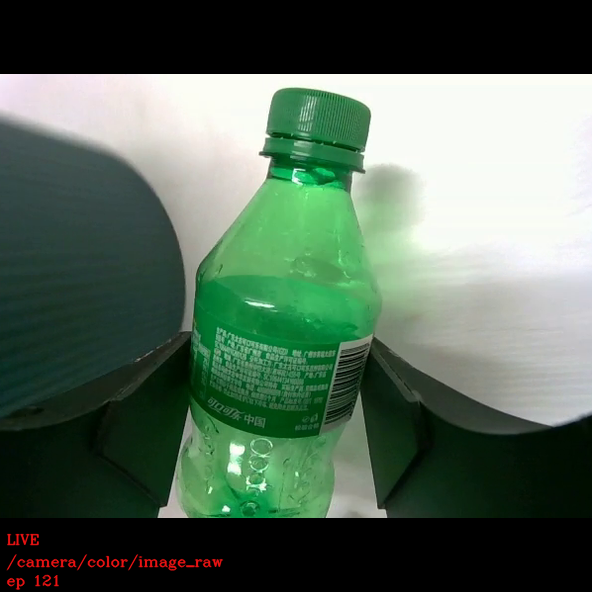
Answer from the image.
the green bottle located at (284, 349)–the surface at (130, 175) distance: 15.4 cm
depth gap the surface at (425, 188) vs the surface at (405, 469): 7.5 cm
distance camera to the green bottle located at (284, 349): 10.2 cm
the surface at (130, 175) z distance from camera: 20.4 cm
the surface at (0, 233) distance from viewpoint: 12.6 cm
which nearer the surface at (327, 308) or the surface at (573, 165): The surface at (327, 308)
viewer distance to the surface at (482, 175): 15.4 cm
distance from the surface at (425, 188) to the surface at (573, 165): 5.2 cm
